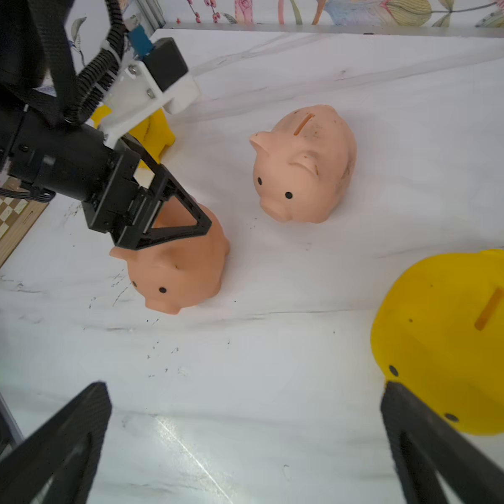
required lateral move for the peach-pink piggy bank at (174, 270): Left.
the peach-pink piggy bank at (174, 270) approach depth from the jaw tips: 0.151 metres.
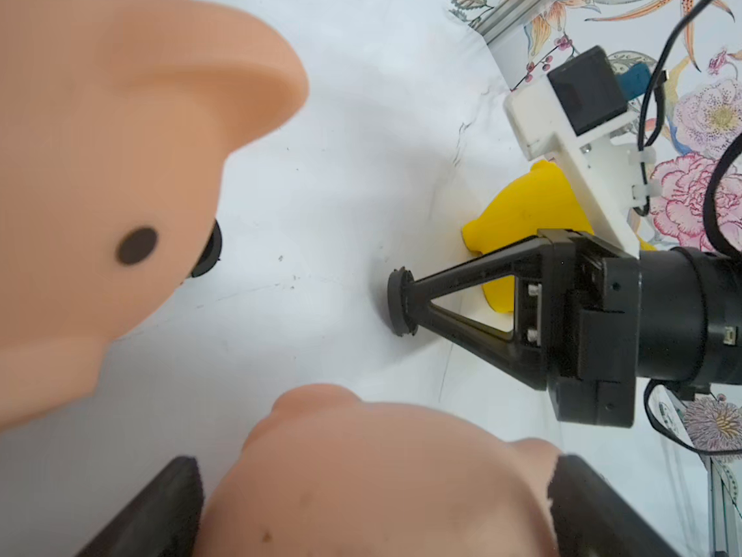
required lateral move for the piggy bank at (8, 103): Left.
